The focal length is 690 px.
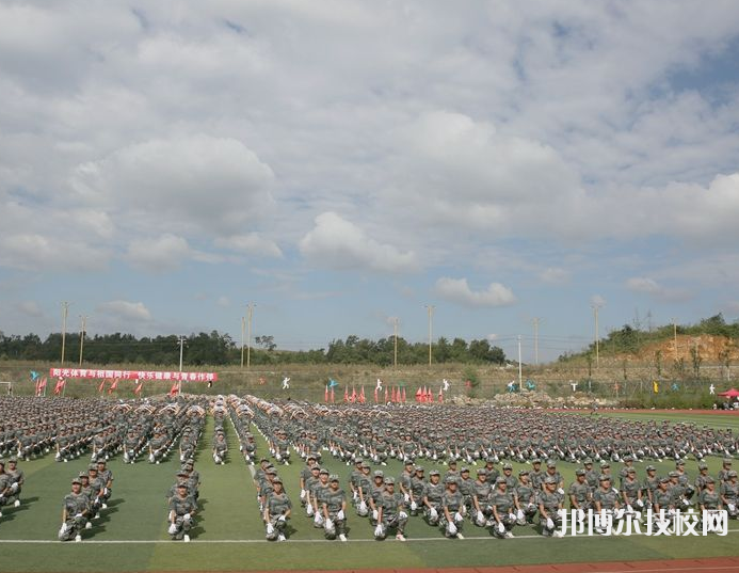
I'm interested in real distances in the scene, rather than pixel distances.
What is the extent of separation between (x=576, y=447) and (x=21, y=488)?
71.3 ft

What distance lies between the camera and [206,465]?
27.5 metres

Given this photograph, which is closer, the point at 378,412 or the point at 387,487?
the point at 387,487

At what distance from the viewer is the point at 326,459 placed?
30.3 meters

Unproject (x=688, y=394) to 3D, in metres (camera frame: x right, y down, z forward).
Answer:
(32.66, 11.03, 70.75)

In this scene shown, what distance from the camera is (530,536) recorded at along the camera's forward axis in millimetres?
16078

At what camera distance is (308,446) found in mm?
28203

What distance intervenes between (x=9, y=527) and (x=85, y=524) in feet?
6.79

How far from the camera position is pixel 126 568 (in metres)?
13.4

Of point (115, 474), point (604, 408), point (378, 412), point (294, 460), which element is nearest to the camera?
point (115, 474)

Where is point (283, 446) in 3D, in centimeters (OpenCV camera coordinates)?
(-360, 667, 2881)

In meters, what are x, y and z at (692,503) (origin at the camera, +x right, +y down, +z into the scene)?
(9.35, 6.27, 20.00)

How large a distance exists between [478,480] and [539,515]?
172 cm

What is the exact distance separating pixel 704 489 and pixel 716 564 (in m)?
4.59

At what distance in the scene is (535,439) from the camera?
101 feet

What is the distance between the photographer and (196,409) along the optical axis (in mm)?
44000

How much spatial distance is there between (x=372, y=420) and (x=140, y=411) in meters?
14.6

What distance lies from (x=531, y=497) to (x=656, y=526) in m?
2.93

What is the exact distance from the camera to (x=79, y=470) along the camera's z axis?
2605cm

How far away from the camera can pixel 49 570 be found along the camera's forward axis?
516 inches

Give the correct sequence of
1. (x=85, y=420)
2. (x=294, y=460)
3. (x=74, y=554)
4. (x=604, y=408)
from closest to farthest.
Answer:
(x=74, y=554) < (x=294, y=460) < (x=85, y=420) < (x=604, y=408)

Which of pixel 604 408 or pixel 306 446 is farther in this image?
pixel 604 408
